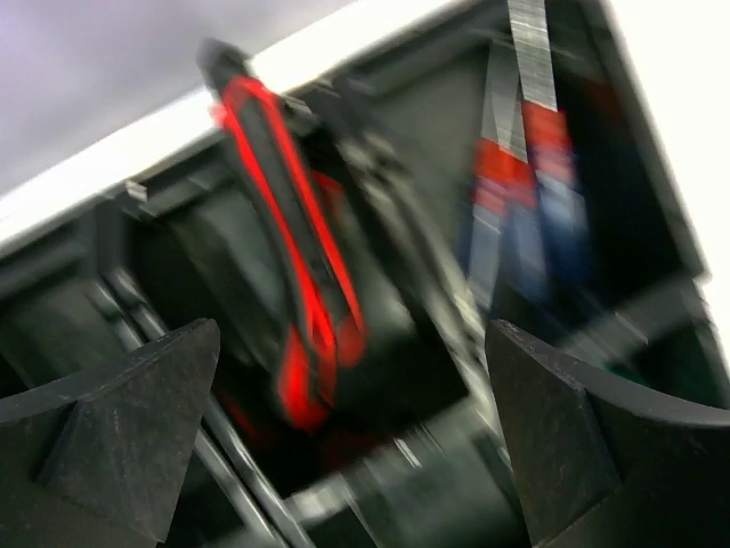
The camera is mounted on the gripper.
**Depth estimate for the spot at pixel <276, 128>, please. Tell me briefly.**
The estimated depth of the spot at pixel <276, 128> from the camera is 206 mm.

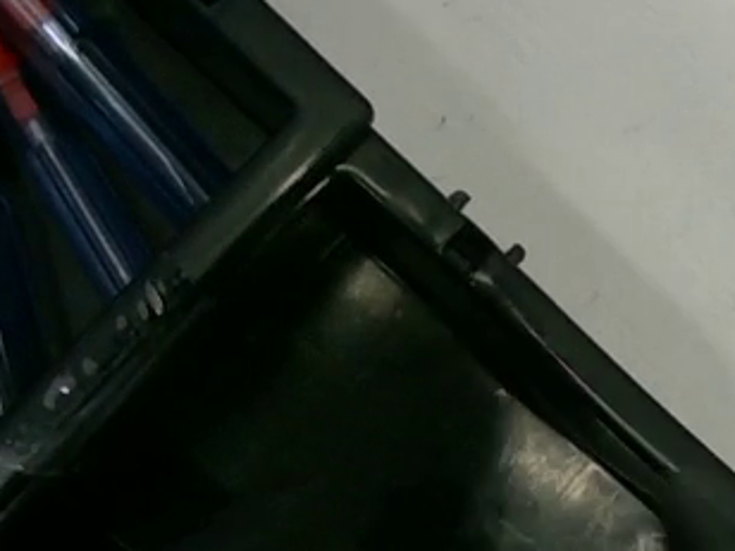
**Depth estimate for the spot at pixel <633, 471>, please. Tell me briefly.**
The estimated depth of the spot at pixel <633, 471> from the camera is 184 mm.

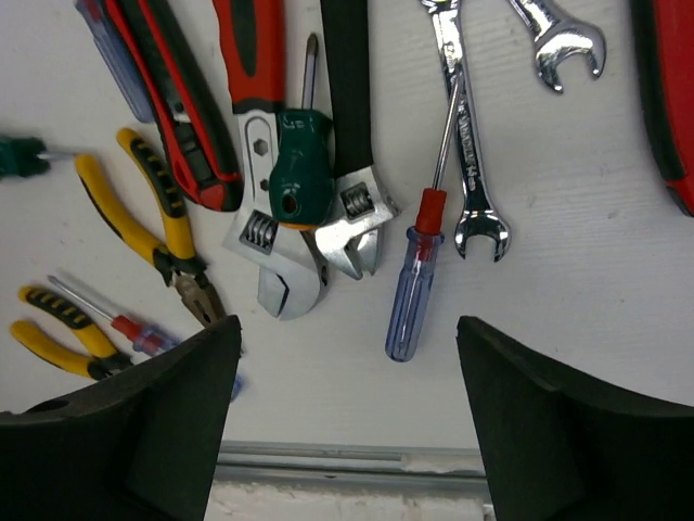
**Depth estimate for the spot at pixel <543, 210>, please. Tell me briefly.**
The estimated depth of the spot at pixel <543, 210> from the camera is 215 mm.

